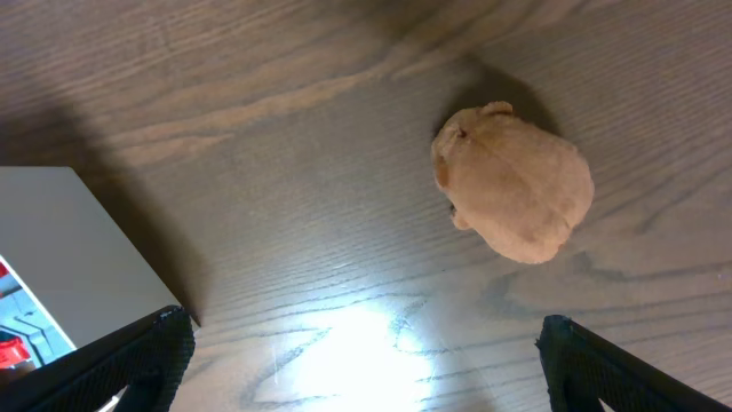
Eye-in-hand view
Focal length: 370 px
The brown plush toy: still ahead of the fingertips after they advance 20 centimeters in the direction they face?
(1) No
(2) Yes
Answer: (1) No
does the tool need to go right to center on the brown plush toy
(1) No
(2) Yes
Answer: (2) Yes
